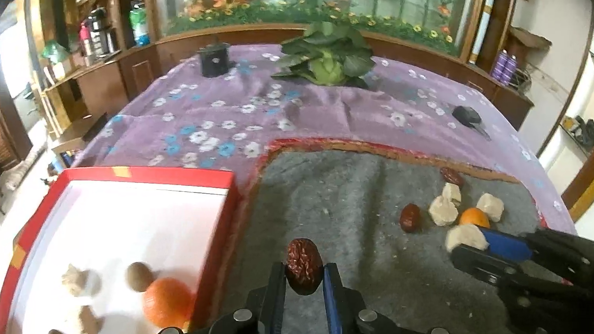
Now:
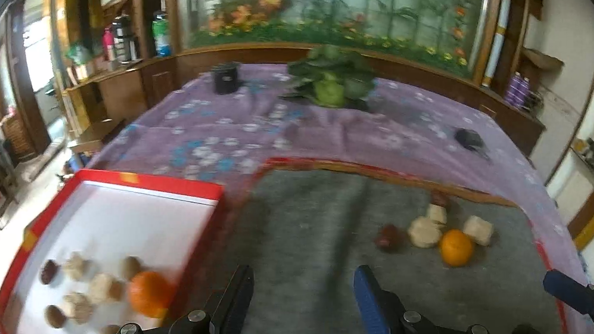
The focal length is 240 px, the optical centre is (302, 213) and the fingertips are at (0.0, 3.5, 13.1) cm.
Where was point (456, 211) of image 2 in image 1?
[467, 189]
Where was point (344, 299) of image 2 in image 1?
[379, 284]
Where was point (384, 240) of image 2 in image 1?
[407, 220]
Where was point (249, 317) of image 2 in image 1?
[285, 314]
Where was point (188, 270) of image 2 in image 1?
[207, 271]
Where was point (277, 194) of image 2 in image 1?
[291, 177]
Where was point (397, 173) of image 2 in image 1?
[408, 151]
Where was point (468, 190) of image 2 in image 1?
[475, 167]
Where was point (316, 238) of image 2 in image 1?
[340, 223]
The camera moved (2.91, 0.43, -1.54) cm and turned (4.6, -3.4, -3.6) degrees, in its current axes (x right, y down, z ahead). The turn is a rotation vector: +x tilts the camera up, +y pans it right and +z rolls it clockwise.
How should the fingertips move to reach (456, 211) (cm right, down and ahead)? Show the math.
In image 1: (467, 189)
Lens distortion: too large to triangulate
Estimated depth: about 24.1 cm
Right of the camera: about 18.0 cm
Down from the camera: about -0.3 cm
Offset = (right, down, depth) - fingertips = (18.0, -0.3, 24.1) - (0.0, 3.5, 13.1) = (18.0, -3.8, 11.0) cm
Between the fingers? no
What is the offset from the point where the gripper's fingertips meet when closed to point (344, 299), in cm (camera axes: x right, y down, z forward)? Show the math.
In image 1: (379, 284)
Lens distortion: small
Corrected for the turn = (379, 284) rotated by (-4.6, 3.4, 3.6) degrees = (392, 313)
Shift in x = 392 - 344 = 48 px
Pixels from centre = 392 - 302 = 90 px
Depth = (focal length * move right - pixels from centre * move ahead) / shift = (240 * 2.91 - 90 * (-1.54)) / 48 = (698.4 - (-138.6)) / 48 = 837 / 48 = 17.4 cm
Right of the camera: about 3.2 cm
Down from the camera: about 6.5 cm
Offset = (right, down, depth) - fingertips = (3.2, 6.5, 17.4) - (0.0, 3.5, 13.1) = (3.2, 3.0, 4.3) cm
Between the fingers? no
